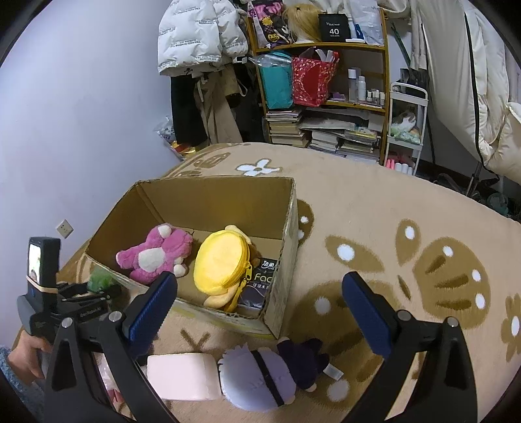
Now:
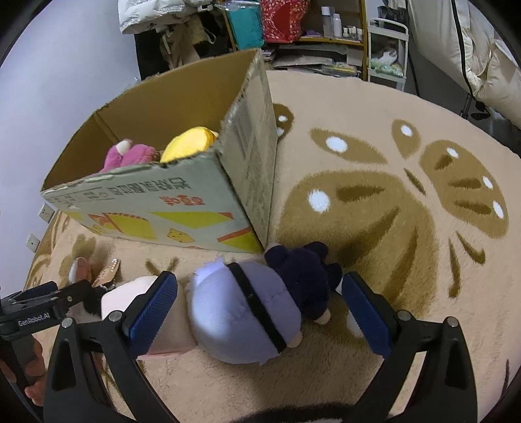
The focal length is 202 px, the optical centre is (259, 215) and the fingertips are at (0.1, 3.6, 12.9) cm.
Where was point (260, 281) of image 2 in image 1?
[273, 367]
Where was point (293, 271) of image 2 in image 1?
[295, 361]
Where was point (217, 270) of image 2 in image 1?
[244, 355]
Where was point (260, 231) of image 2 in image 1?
[276, 331]
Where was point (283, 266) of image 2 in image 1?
[289, 357]
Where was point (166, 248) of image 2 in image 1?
[199, 322]
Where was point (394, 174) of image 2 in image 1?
[388, 282]
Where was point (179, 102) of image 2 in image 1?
[218, 202]
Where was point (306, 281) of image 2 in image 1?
[302, 369]
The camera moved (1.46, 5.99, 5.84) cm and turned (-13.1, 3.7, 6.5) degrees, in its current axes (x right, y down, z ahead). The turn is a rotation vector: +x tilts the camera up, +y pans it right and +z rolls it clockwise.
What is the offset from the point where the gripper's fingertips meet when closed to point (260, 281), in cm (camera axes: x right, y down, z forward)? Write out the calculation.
Match in image 1: (273, 367)
Lens distortion: too large to triangulate
Estimated depth ≈ 10.8 cm
Right of the camera = (x - centre x) · depth / focal length = (260 - 259) · 10.8 / 202 = 0.1 cm
Down from the camera = (y - centre y) · depth / focal length = (281 - 215) · 10.8 / 202 = 3.5 cm
From the fingertips = (right, down, depth) - fingertips = (0.1, 3.5, 10.8) - (0.1, 3.6, 12.9) = (0.0, -0.1, -2.1) cm
Would closing now pinch that exact spot? yes
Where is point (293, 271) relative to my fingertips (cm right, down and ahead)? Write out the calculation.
Match in image 1: (295, 361)
Lens distortion: too large to triangulate
Estimated depth ≈ 11.8 cm
Right of the camera = (x - centre x) · depth / focal length = (293 - 259) · 11.8 / 202 = 2.0 cm
Down from the camera = (y - centre y) · depth / focal length = (271 - 215) · 11.8 / 202 = 3.3 cm
From the fingertips = (right, down, depth) - fingertips = (2.0, 3.3, 11.8) - (0.1, 3.6, 12.9) = (1.9, -0.3, -1.1) cm
Would closing now pinch that exact spot? yes
